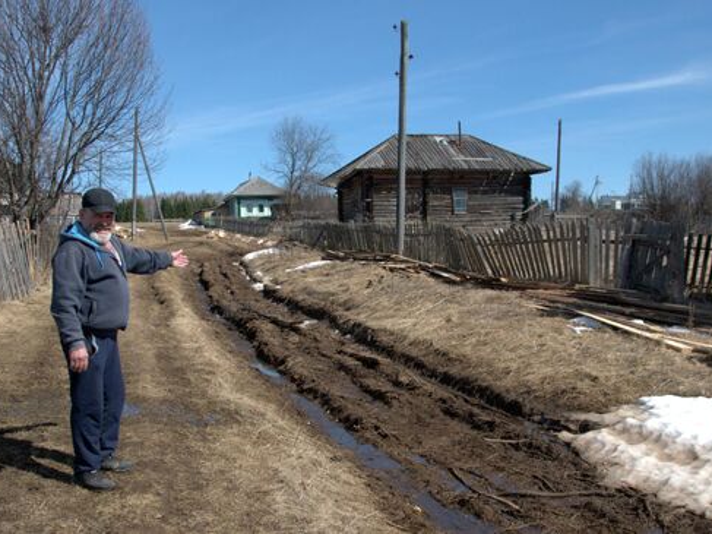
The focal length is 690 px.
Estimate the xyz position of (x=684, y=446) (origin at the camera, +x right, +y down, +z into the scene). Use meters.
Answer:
(2.41, 1.32, 5.12)

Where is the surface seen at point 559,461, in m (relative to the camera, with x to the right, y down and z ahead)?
(1.58, 1.51, 5.40)

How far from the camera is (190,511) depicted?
398cm

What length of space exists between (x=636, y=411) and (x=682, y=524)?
1755mm

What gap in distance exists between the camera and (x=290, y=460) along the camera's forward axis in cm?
509

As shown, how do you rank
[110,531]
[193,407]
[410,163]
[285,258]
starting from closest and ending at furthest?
[110,531] < [193,407] < [285,258] < [410,163]

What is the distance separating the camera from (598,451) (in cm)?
542

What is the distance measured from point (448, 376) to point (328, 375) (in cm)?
144

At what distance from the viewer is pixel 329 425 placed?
254 inches

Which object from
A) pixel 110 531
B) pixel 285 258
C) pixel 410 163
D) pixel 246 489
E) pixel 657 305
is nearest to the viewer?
pixel 110 531

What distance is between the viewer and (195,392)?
6.85 m

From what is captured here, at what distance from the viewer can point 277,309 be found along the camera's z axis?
14266 millimetres

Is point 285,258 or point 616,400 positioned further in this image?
point 285,258

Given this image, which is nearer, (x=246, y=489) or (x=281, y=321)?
(x=246, y=489)

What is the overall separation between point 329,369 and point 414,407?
2.03m

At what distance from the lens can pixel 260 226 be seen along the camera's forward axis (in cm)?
4784

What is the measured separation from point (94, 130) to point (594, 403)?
14430 mm

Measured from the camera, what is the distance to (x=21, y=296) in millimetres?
13491

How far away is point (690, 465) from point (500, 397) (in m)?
2.31

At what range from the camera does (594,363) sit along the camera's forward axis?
739 cm

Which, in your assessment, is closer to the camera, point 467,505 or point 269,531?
point 269,531

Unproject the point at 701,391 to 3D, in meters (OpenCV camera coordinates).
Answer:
(3.10, 1.12, 6.29)

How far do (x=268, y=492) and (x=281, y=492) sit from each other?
84mm
